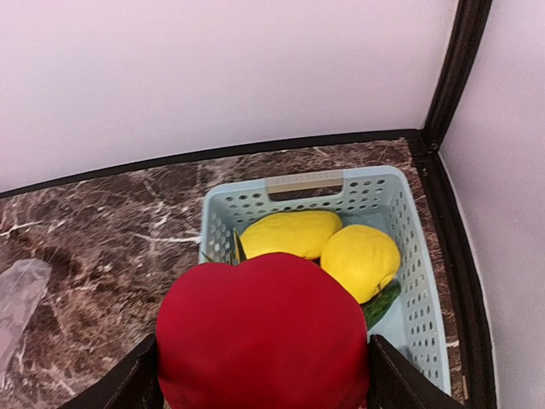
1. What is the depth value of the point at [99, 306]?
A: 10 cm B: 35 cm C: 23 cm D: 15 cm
B
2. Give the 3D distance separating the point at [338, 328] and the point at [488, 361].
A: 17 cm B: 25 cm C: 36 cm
C
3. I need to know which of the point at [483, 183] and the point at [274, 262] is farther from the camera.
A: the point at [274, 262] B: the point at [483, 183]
B
